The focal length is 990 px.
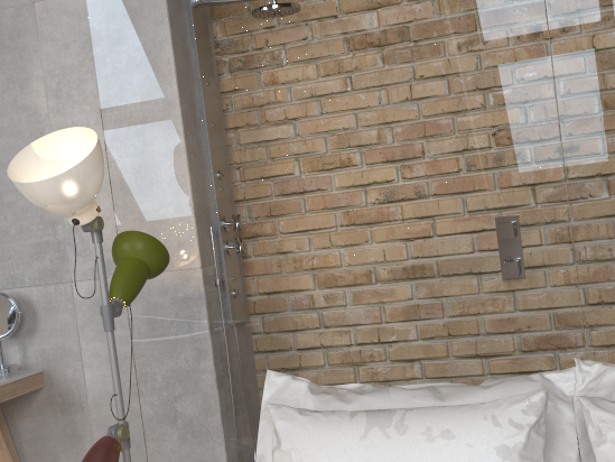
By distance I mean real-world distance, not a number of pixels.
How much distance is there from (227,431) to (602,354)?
1163 millimetres

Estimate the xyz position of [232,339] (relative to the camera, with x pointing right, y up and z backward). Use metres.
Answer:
(-0.24, -0.34, -3.10)

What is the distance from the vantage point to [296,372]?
3.05 metres

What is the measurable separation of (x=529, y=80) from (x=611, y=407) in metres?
0.95

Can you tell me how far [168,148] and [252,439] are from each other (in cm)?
95

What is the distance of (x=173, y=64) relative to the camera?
3.11 m

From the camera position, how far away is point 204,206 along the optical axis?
311 centimetres

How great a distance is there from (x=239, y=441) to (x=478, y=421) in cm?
100

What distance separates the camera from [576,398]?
2567 millimetres

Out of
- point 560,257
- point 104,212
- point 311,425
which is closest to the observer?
point 311,425

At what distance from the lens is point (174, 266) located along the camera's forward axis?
3150mm

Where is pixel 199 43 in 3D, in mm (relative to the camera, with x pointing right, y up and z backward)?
(-333, 580, -3076)

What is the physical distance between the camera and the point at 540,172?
9.16 feet

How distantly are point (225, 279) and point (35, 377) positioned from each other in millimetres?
1311

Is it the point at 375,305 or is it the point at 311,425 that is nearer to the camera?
the point at 311,425

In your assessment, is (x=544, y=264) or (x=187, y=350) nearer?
(x=544, y=264)

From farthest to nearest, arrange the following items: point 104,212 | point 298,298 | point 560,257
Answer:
point 104,212 > point 298,298 > point 560,257

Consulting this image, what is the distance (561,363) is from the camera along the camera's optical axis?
280 centimetres

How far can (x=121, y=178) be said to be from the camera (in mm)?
3188

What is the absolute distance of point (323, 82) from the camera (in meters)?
2.97

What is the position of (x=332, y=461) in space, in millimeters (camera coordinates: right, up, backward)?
(60, -563, -2419)

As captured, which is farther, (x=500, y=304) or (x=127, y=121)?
(x=127, y=121)

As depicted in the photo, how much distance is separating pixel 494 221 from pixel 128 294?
108cm
